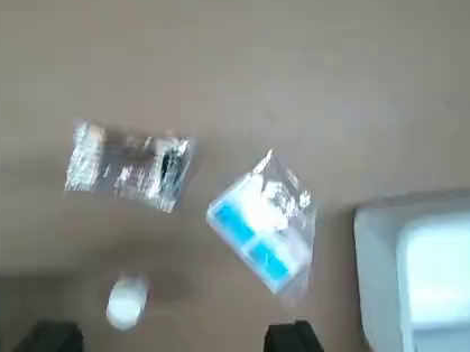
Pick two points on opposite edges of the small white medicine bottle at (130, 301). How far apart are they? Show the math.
Real size ~ 3.2 cm
Endpoints: (109, 296), (145, 305)
Apparent size = sqrt((145 - 109)**2 + (305 - 296)**2) = 37 px
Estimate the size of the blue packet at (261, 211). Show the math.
Real size ~ 11.1 cm
Endpoints: (235, 182), (310, 263)
Apparent size = sqrt((310 - 235)**2 + (263 - 182)**2) = 110 px
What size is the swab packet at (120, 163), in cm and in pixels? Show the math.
Real size ~ 11.5 cm
Endpoints: (69, 154), (184, 176)
Apparent size = sqrt((184 - 69)**2 + (176 - 154)**2) = 117 px
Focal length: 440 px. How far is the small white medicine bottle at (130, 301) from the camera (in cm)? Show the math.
Distance = focal length * real size / apparent size = 440 * 3.2 / 37 = 38.1 cm
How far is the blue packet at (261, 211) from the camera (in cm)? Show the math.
Distance = focal length * real size / apparent size = 440 * 11.1 / 110 = 44.4 cm
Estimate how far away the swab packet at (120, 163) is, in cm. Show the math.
Distance = focal length * real size / apparent size = 440 * 11.5 / 117 = 43.2 cm
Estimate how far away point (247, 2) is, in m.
0.406
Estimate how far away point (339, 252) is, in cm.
43.4
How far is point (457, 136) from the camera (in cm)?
41.7
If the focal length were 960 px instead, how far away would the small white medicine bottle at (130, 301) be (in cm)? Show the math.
Distance = focal length * real size / apparent size = 960 * 3.2 / 37 = 83.0 cm
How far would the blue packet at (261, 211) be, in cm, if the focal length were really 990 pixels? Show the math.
Distance = focal length * real size / apparent size = 990 * 11.1 / 110 = 99.9 cm
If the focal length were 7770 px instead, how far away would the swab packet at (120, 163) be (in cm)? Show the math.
Distance = focal length * real size / apparent size = 7770 * 11.5 / 117 = 763.7 cm
